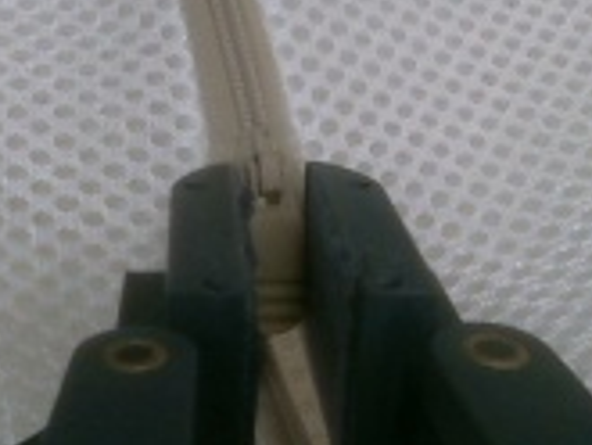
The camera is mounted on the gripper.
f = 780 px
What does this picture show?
Two dark gripper fingers are positioned on either side of a beige zipper on white mesh fabric.
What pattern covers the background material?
A mesh of small holes
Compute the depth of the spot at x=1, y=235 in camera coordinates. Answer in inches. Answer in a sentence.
The distance from the camera to the spot at x=1, y=235 is 3.8 inches.
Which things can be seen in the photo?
A beige zipper, white mesh fabric and two dark gripper fingers are in view.
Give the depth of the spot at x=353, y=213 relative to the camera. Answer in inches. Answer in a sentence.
The estimated depth of the spot at x=353, y=213 from the camera is 3.4 inches.
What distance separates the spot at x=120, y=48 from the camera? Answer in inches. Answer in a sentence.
The z-distance from the camera to the spot at x=120, y=48 is 4.4 inches.
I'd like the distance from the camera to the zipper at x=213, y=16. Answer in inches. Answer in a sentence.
The estimated depth of the zipper at x=213, y=16 from the camera is 4.5 inches.
